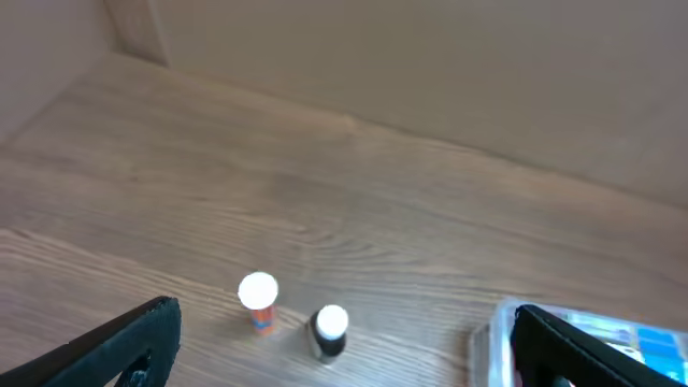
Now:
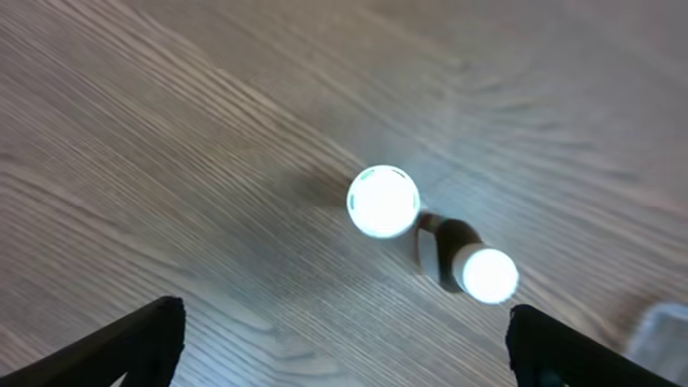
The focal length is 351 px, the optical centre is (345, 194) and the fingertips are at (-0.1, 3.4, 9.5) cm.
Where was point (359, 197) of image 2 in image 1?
[243, 290]
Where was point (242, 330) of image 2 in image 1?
out of view
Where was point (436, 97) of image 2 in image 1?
[296, 249]
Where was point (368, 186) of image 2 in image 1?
[247, 283]
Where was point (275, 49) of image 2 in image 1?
[189, 250]
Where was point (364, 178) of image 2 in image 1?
[246, 280]
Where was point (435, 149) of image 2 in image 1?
[303, 280]
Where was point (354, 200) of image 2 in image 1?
[239, 293]
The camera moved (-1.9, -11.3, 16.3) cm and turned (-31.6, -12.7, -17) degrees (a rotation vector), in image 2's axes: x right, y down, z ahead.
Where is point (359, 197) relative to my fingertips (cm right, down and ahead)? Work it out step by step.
Match in image 1: (243, 290)
Lens distortion: small
With the camera's turn undone = (243, 290) rotated by (31.6, 12.7, 17) degrees = (329, 71)
Disparity in y = 71 − 197 = -126 px
Pixels from centre = 71 − 194 = -123 px
Depth = (focal length × move down − pixels from centre × move ahead) ÷ disparity = (351 × (-11.3) − (-123) × 16.3) ÷ (-126) = (-3966.3 − (-2004.9)) ÷ (-126) = -1961.4 ÷ (-126) = 15.6 cm
Right of the camera = (x − centre x) × depth ÷ focal length = (359 − 345) × 15.6 ÷ 351 = 0.6 cm
Down from the camera = (y − centre y) × depth ÷ focal length = (197 − 194) × 15.6 ÷ 351 = 0.1 cm
Offset = (right, down, depth) − fingertips = (0.6, 0.1, 15.6) − (-0.1, 3.4, 9.5) = (0.7, -3.3, 6.1) cm
If I closed now, would that point be between the fingertips? no
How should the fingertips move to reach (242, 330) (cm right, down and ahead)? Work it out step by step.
Match in image 1: out of view, so can't triangulate
Depth by eye ≈ 29.9 cm
Right of the camera ≈ -8.9 cm
Down from the camera ≈ 11.7 cm
Offset = (right, down, depth) − fingertips = (-8.9, 11.7, 29.9) − (-0.1, 3.4, 9.5) = (-8.8, 8.3, 20.4) cm
If I closed now, would that point be between the fingertips? no
